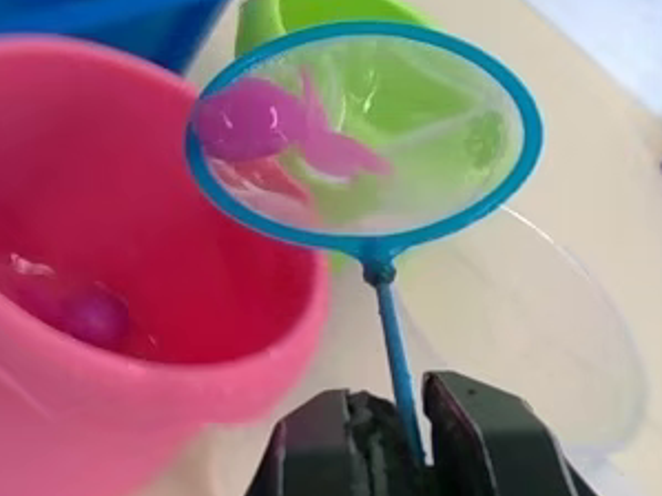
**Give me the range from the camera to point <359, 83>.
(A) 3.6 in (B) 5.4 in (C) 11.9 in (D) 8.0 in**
(D) 8.0 in

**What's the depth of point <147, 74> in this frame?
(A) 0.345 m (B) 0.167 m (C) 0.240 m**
(C) 0.240 m

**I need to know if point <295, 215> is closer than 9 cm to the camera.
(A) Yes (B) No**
(B) No

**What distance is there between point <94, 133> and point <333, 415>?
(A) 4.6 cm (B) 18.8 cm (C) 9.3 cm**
(B) 18.8 cm

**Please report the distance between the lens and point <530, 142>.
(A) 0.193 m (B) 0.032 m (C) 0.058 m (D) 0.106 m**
(A) 0.193 m

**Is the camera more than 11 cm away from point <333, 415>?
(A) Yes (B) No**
(B) No

